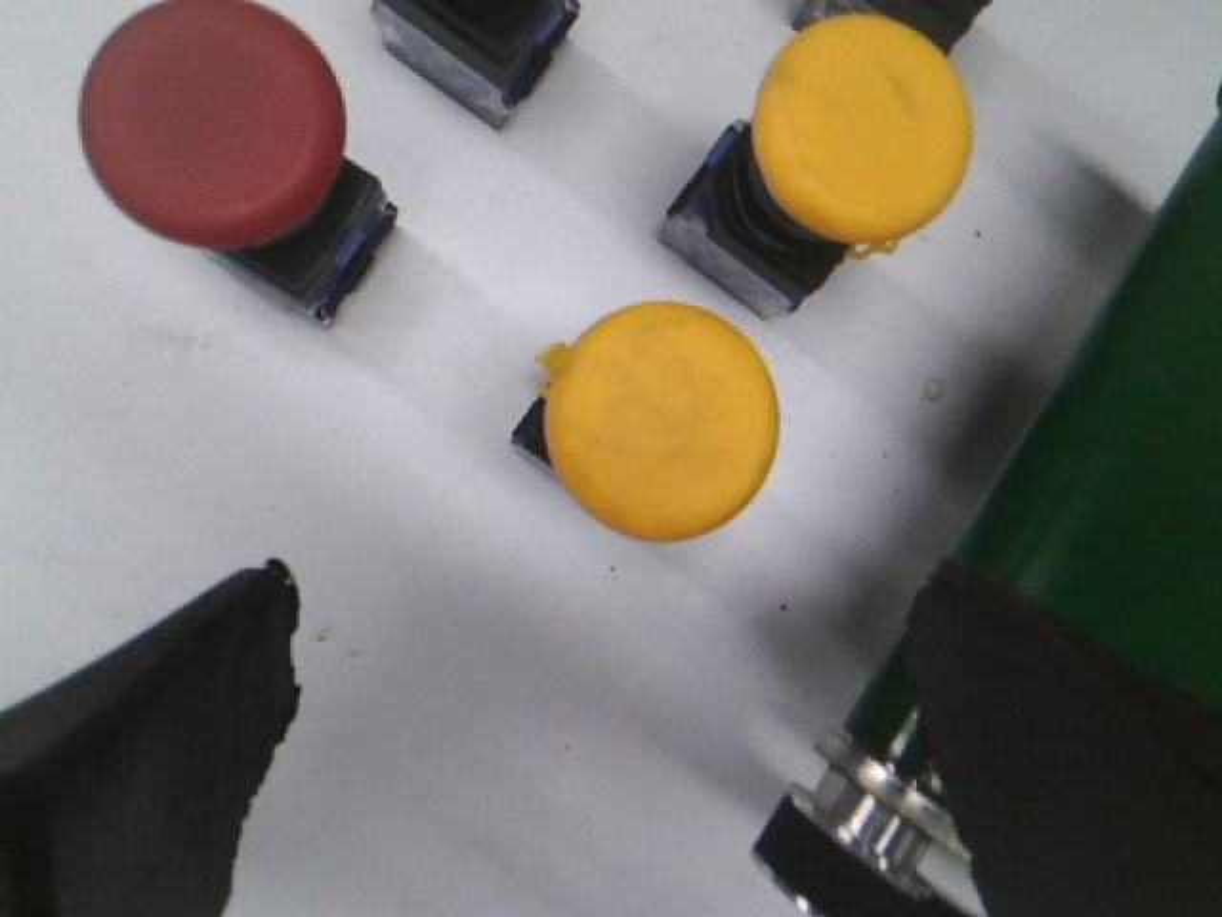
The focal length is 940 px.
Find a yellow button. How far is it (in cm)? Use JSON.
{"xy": [663, 419], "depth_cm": 15.1}
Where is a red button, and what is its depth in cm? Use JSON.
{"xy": [212, 119], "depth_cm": 14.1}
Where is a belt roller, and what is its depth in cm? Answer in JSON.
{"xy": [869, 805], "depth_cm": 15.7}
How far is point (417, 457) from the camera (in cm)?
21.8
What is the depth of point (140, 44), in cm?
14.1
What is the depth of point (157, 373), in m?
0.210
